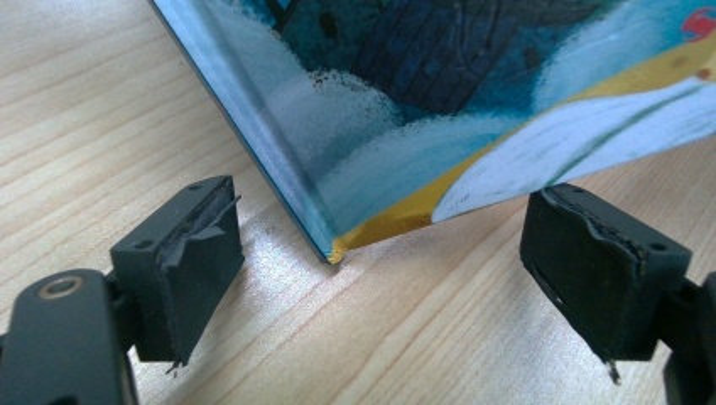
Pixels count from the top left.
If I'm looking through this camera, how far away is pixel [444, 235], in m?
Around 0.117 meters.

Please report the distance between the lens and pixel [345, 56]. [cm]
Around 7.8 centimeters.

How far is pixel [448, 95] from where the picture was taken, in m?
Around 0.079 meters.

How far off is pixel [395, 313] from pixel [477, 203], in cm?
Around 3.8 centimeters.

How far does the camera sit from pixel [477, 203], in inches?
Around 3.6 inches.

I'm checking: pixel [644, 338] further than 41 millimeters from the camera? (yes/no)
Yes.

